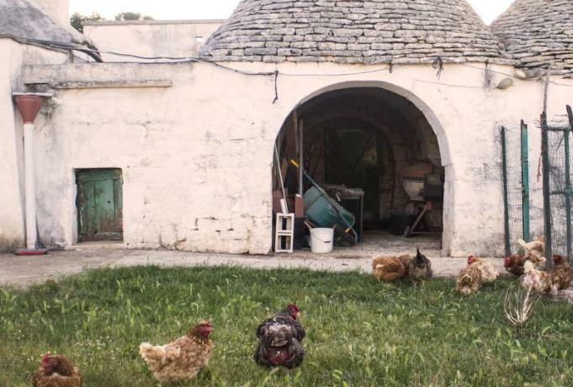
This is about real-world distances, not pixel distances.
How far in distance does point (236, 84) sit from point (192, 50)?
30.3ft

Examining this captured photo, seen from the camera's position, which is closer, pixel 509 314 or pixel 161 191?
pixel 509 314

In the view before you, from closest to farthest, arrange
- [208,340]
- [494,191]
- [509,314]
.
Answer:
[208,340], [509,314], [494,191]

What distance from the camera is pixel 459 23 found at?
35.6 feet

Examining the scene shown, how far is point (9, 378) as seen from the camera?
4.25 m

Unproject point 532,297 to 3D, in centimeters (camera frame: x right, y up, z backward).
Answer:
(250, -106, -651)

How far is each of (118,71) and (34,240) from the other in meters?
2.96

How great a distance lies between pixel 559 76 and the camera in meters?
10.1

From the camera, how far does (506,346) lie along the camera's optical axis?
482cm

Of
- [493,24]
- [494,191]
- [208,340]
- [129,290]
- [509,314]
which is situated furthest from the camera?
[493,24]

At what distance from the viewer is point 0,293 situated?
22.6ft

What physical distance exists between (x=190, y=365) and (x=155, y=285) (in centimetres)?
322

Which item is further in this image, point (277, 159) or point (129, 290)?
point (277, 159)

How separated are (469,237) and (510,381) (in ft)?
20.8

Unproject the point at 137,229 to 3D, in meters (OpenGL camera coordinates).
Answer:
(-2.32, -0.56, -10.63)

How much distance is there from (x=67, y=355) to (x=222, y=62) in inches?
254

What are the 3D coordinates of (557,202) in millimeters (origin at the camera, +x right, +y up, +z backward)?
(4288, -152, -10022)

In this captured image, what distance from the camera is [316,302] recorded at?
6498mm

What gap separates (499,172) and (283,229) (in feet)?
11.8

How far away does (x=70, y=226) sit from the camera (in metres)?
10.9

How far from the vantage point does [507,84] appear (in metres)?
10.0

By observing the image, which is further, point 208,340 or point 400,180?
point 400,180

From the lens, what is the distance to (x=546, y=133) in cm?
793
